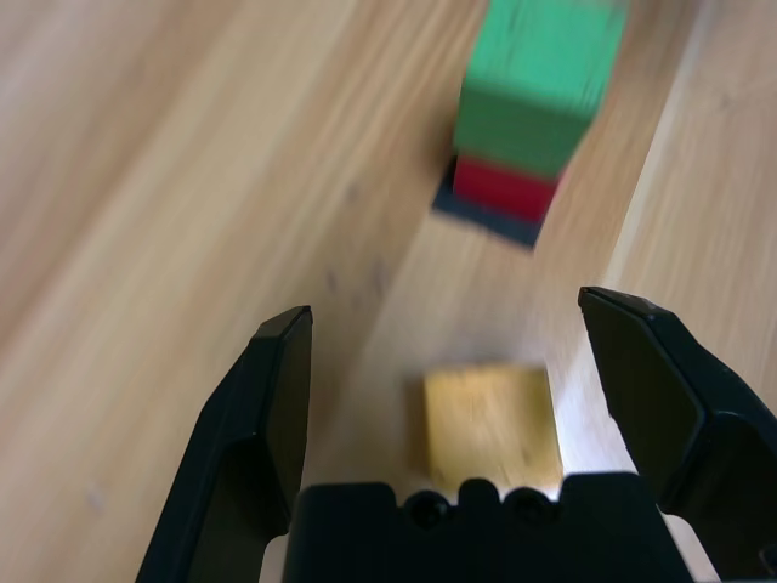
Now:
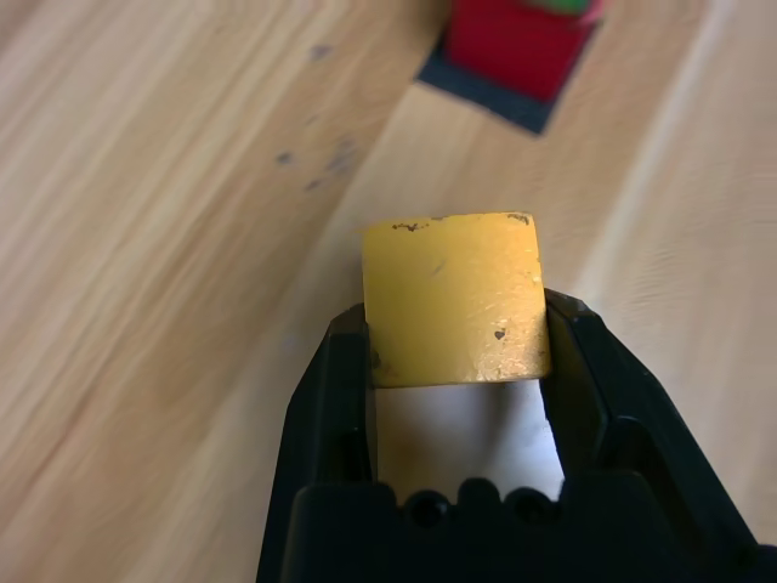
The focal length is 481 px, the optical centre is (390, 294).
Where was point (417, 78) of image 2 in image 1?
[431, 205]
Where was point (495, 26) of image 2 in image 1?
[491, 176]
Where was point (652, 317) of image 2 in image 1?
hidden
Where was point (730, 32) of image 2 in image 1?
[672, 158]
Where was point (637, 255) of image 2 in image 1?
hidden
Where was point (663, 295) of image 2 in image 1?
hidden
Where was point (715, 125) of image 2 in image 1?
[668, 233]
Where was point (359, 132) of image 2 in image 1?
[389, 255]
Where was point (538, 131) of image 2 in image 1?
[529, 246]
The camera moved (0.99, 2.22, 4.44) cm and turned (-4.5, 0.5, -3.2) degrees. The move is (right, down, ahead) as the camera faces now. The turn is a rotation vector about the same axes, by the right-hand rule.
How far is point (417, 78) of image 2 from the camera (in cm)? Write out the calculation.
Same point in image 1: (431, 205)
Lens distortion: small
Without the rotation = (431, 205) rotated by (4.5, -0.5, 3.2) degrees = (434, 168)
Disparity in y = 168 - 78 = 90 px
Pixels from centre = 168 - 294 = -126 px
Depth = (focal length * move down - pixels from centre * move ahead) / disparity = (481 * 2.22 - (-126) * 4.44) / 90 = (1067.82 - (-559.44)) / 90 = 1627.26 / 90 = 18.1 cm
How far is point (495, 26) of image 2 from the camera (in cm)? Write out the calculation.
Same point in image 1: (491, 176)
Lens distortion: small
Without the rotation = (491, 176) rotated by (4.5, -0.5, 3.2) degrees = (496, 141)
Disparity in y = 141 - 26 = 115 px
Pixels from centre = 141 - 294 = -153 px
Depth = (focal length * move down - pixels from centre * move ahead) / disparity = (481 * 2.22 - (-153) * 4.44) / 115 = (1067.82 - (-679.32)) / 115 = 1747.14 / 115 = 15.2 cm
